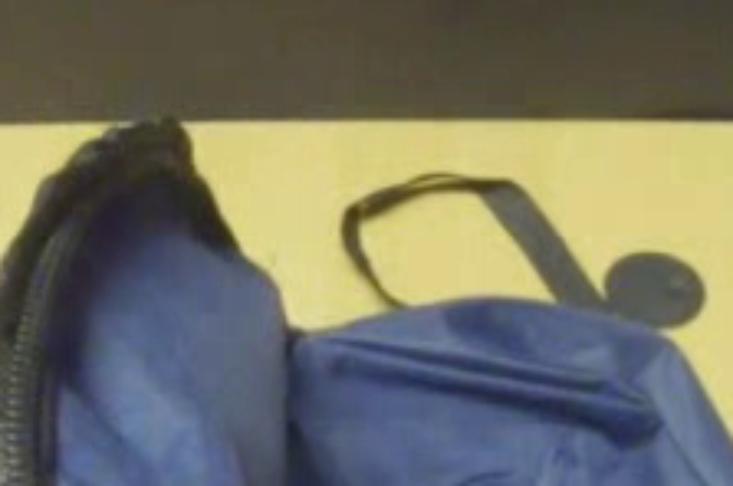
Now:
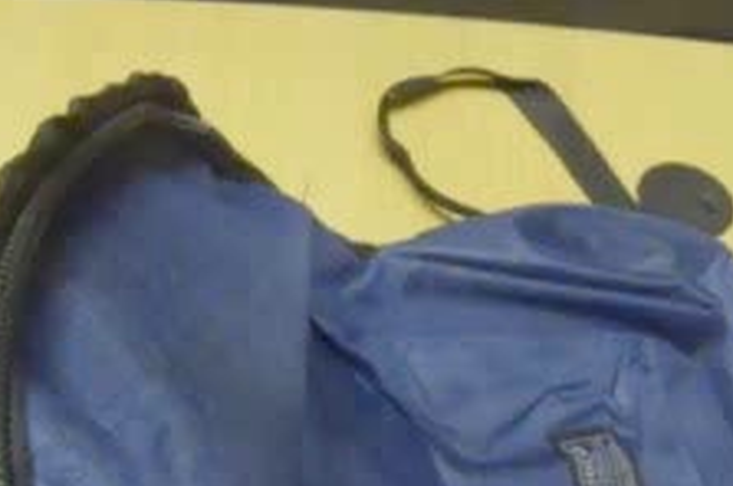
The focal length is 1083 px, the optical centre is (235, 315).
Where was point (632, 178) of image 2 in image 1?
[599, 272]
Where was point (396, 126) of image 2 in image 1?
[364, 235]
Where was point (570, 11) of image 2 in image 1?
[546, 105]
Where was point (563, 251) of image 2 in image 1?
[494, 343]
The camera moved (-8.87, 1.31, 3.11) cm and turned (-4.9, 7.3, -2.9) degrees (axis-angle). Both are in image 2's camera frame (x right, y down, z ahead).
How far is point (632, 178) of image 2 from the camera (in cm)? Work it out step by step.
Same point in image 1: (599, 272)
Lens distortion: too large to triangulate
Depth ≈ 56.9 cm
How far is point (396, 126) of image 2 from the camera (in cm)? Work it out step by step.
Same point in image 1: (364, 235)
Lens distortion: too large to triangulate
Depth ≈ 59.5 cm
